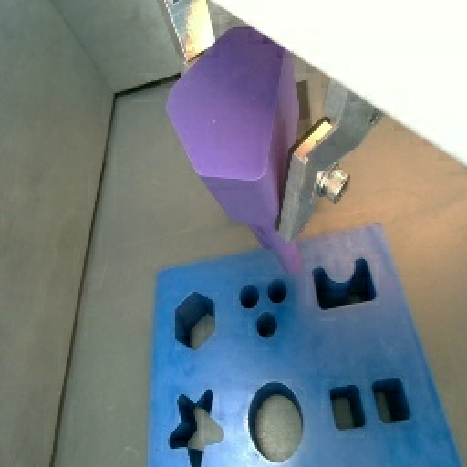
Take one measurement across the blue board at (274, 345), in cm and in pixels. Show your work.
Physical span ≈ 22.9 cm
Edges: (154, 345), (420, 345)
Apparent span = 420 - 154 = 266 px
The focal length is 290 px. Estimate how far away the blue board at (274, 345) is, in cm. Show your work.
Depth = focal length · physical span / apparent span = 290 · 22.9 / 266 = 25.0 cm
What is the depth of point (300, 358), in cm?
24.1
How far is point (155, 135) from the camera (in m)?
0.467
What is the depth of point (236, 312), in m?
0.268
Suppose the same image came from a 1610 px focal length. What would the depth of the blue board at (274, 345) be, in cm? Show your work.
Depth = focal length · physical span / apparent span = 1610 · 22.9 / 266 = 138.6 cm
